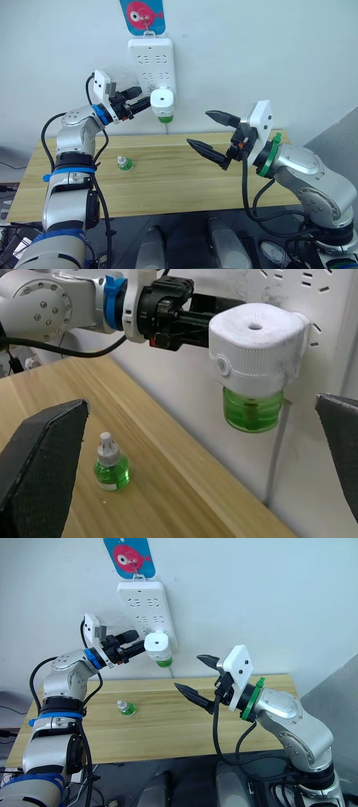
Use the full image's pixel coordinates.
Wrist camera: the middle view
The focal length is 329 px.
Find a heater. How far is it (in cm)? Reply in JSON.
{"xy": [255, 344], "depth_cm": 19.6}
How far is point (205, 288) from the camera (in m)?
0.370
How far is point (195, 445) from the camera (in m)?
0.465
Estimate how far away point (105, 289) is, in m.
0.291
